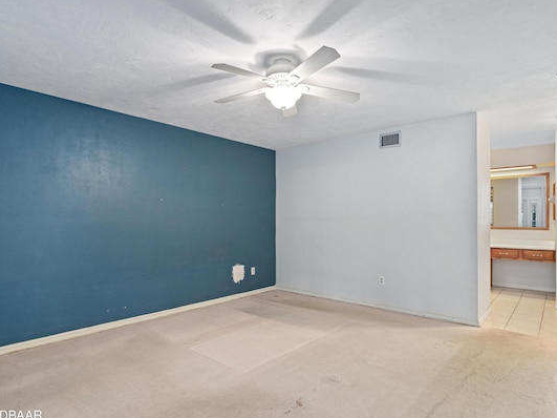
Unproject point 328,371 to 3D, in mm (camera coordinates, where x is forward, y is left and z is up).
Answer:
(2666, -421, -1339)

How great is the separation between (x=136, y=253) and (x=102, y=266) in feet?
1.36

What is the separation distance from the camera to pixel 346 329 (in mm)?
3682

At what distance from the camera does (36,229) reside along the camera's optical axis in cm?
340

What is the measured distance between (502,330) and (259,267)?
11.7 feet

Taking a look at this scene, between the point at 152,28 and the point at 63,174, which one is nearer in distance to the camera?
the point at 152,28

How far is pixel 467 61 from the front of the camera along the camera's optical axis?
2534mm

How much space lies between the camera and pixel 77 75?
2950 mm

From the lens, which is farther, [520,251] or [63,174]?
[520,251]

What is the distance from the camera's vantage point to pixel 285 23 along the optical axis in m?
2.09

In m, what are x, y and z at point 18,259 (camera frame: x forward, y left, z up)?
(3.28, 2.52, -0.50)

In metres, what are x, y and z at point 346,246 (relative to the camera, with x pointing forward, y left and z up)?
(4.99, -1.06, -0.58)

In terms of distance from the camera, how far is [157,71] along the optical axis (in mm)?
2844

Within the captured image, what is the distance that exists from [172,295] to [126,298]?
2.00ft

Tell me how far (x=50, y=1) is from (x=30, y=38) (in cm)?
58

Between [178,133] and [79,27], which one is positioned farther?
[178,133]

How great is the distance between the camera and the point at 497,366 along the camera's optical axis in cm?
269

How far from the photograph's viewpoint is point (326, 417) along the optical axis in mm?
2055

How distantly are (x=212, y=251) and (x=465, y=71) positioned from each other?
387cm

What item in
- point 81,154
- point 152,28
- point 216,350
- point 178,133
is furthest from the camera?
point 178,133

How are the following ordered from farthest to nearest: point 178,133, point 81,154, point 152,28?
point 178,133 > point 81,154 > point 152,28

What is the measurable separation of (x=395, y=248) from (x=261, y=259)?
2323 mm

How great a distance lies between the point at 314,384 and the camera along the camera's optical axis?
246 cm
